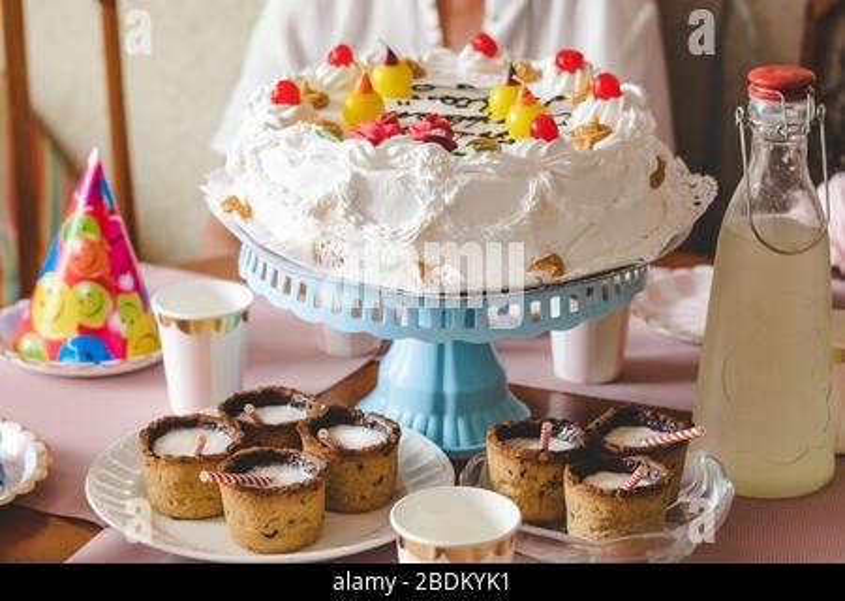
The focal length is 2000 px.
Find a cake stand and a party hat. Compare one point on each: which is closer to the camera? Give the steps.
Cake stand: pixel (438, 339), depth ≈ 133.5 cm
Party hat: pixel (89, 286), depth ≈ 153.3 cm
Depths: 133.5 < 153.3
Answer: cake stand
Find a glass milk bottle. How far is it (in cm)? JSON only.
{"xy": [772, 303], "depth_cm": 131.9}
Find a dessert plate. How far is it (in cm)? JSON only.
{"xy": [213, 536], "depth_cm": 128.0}
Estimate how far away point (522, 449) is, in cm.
128.5
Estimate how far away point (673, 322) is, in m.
1.630
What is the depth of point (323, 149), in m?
1.379
